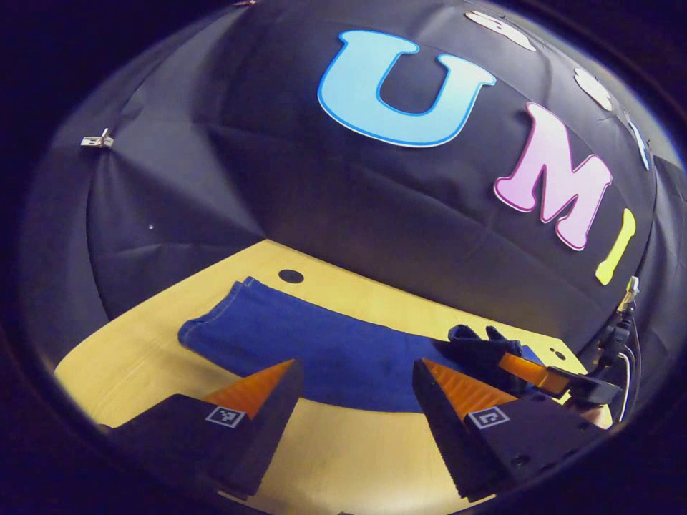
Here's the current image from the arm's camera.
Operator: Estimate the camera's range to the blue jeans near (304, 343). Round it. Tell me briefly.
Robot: The depth of the blue jeans near (304, 343) is 30 centimetres.
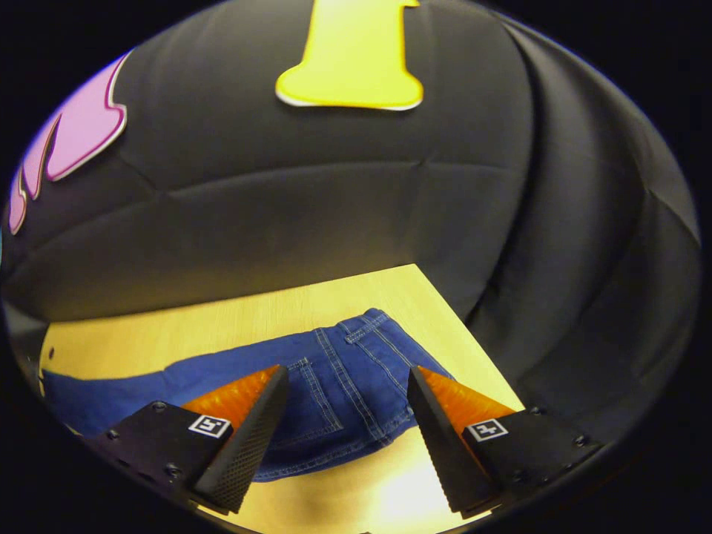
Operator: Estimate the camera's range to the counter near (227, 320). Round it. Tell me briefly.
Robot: The depth of the counter near (227, 320) is 34 centimetres.
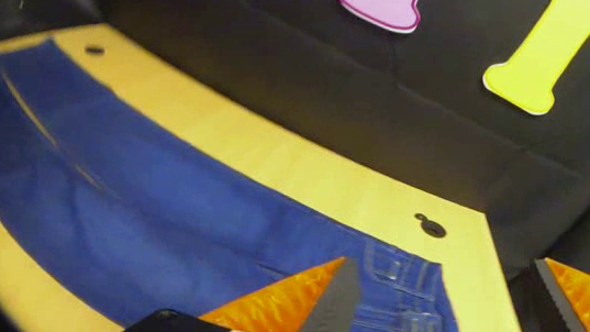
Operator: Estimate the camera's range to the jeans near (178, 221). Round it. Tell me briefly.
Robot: The depth of the jeans near (178, 221) is 44 centimetres.
